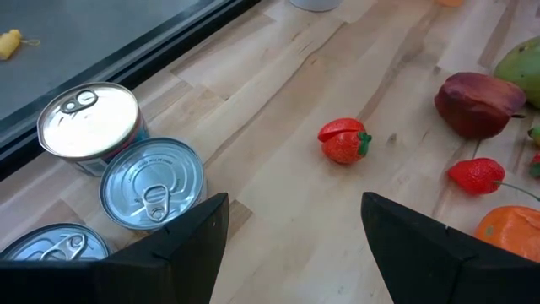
- Where is the ribbed metal cans at (152,186) left-right relative to the gripper fingers, and how far?
A. 112 millimeters left
B. 112 millimeters right
- A
- How far in front of the end effector tip, along its axis, is the ribbed metal cans at (152,186)?
A. 51 millimeters
B. 75 millimeters
C. 110 millimeters
D. 161 millimeters
- C
